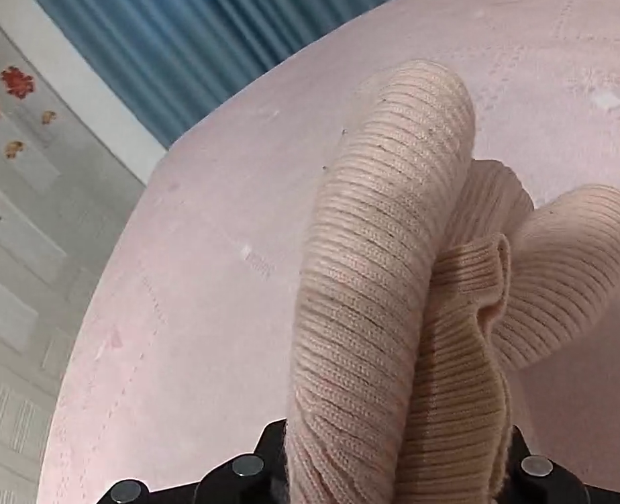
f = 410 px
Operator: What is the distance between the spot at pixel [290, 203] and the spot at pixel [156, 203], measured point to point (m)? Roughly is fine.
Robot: Close to 0.74 metres.
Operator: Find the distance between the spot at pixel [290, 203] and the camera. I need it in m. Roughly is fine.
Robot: 0.65 metres, roughly.
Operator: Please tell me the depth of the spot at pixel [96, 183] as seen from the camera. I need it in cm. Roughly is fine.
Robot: Roughly 227 centimetres from the viewpoint.
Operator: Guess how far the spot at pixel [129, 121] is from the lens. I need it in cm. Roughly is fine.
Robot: 234 centimetres from the camera.
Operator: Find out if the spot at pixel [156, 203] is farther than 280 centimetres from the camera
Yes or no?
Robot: No
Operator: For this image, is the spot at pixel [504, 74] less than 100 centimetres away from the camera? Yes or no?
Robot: Yes
